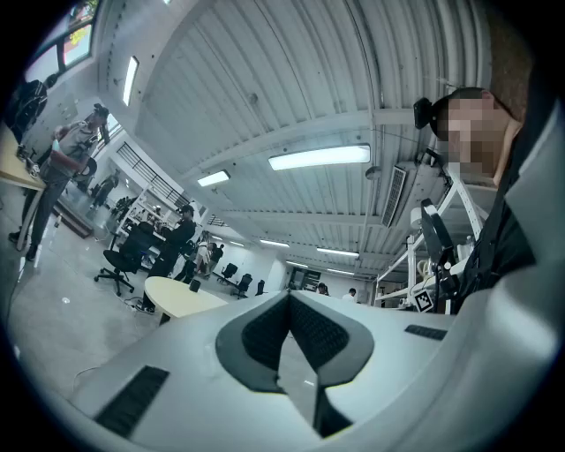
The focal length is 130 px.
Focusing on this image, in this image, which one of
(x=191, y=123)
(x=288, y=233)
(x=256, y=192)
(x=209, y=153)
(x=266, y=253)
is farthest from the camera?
(x=266, y=253)

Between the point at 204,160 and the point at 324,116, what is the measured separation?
8.513 ft

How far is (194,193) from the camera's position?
390.6cm

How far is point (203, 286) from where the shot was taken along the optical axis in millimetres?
4317

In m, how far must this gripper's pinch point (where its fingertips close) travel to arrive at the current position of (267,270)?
5.061

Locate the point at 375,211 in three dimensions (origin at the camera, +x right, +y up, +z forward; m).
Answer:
(1.782, 0.245, 2.307)

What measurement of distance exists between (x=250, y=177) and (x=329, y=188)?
159.4 centimetres

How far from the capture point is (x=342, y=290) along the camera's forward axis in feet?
15.756

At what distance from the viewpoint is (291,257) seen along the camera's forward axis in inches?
205.15

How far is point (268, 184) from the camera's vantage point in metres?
2.690

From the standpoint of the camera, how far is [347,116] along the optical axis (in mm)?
1066

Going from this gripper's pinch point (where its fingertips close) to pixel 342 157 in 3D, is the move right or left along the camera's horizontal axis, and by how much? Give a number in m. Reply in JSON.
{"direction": "right", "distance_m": 0.605}

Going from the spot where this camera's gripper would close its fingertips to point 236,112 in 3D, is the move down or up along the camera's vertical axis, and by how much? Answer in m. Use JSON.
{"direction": "up", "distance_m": 1.610}

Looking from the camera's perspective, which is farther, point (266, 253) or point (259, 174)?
point (266, 253)

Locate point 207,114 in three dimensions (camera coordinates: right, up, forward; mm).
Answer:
(-1209, 1718, 1558)

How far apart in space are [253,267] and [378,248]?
445.0 centimetres

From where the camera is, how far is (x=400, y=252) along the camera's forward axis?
9.965 ft

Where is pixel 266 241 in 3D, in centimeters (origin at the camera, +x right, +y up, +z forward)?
(-66.8, -64.3, 482.2)

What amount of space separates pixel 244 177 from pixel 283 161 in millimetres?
1450

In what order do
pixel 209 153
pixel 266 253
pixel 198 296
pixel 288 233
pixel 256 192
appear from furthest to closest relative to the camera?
pixel 266 253 > pixel 288 233 > pixel 256 192 > pixel 209 153 > pixel 198 296

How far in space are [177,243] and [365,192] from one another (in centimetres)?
306.4

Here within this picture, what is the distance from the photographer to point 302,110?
1.277 metres

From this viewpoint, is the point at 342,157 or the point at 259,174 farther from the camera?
the point at 259,174

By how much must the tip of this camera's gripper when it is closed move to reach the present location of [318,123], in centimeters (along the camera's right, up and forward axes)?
(36.2, 116.0, 112.4)

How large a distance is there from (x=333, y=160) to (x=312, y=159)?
0.781ft

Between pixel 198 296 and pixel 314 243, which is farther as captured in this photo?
pixel 314 243

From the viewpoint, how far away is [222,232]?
5.730 metres
